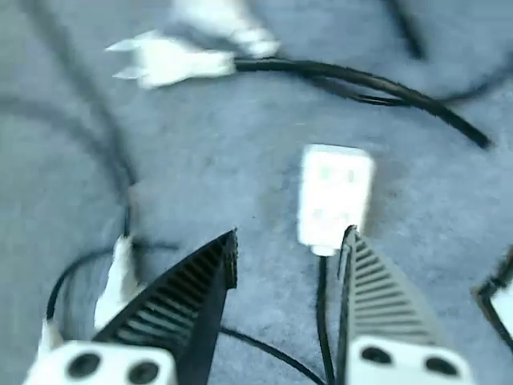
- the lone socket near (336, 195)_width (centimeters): 3
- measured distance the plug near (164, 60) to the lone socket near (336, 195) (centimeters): 10
